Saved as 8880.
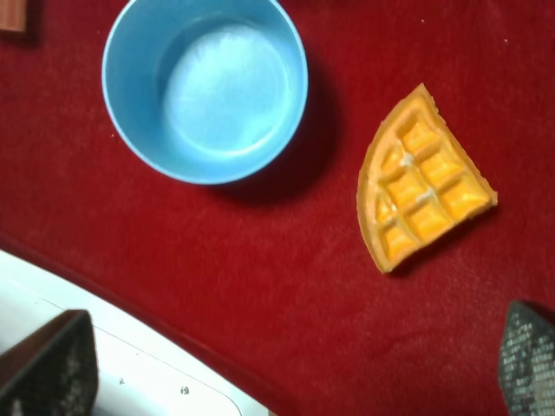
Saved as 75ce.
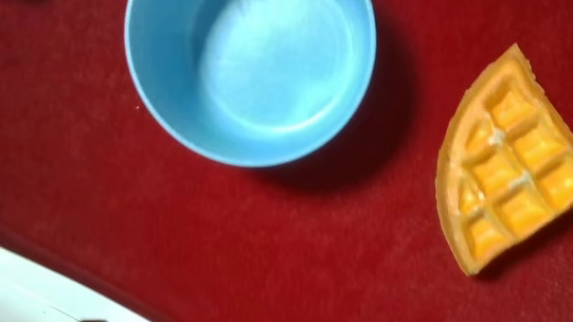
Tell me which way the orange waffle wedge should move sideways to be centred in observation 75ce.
Left.

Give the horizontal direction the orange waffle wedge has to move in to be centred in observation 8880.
Left.

